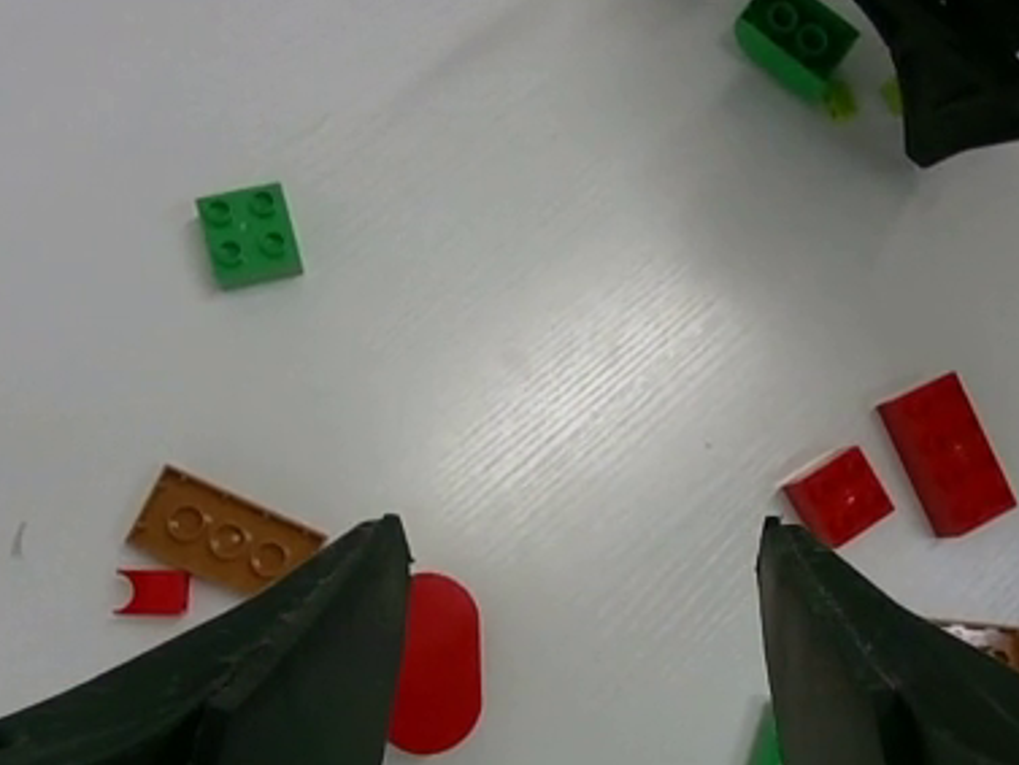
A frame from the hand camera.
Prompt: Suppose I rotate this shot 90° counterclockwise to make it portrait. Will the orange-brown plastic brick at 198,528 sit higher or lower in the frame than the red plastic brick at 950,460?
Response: lower

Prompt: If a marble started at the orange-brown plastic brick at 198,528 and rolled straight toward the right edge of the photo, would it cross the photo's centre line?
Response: yes

